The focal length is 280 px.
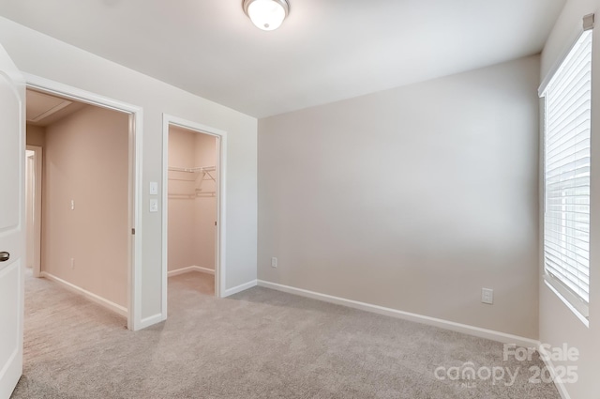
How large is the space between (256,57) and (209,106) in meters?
1.20

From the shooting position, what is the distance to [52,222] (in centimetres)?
404

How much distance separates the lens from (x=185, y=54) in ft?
7.39

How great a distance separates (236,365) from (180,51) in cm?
242

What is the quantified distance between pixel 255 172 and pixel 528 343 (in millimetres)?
3360

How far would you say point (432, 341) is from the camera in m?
2.38

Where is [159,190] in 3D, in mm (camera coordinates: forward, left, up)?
(2756, 1382, 92)

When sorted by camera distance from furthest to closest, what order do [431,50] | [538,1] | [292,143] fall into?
[292,143] > [431,50] > [538,1]

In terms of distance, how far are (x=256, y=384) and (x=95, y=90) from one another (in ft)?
8.36

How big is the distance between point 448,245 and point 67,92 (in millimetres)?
3416

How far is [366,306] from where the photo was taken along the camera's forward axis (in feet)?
10.0

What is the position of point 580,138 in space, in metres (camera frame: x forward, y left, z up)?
(1.52, -1.53, 0.33)

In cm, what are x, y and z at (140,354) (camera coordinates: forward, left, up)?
(214, 123, -119)

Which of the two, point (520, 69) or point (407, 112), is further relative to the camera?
point (407, 112)

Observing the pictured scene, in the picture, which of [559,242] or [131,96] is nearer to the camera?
[559,242]

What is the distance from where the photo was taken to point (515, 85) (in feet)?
7.57

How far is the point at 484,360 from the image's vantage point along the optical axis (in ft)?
6.87

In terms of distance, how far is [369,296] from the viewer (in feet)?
9.99

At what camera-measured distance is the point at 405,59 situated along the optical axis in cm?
232

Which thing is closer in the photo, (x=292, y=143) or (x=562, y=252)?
(x=562, y=252)

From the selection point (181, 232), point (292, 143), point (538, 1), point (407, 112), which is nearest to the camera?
point (538, 1)

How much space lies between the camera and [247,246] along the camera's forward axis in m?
3.83

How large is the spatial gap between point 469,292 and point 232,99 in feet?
10.2
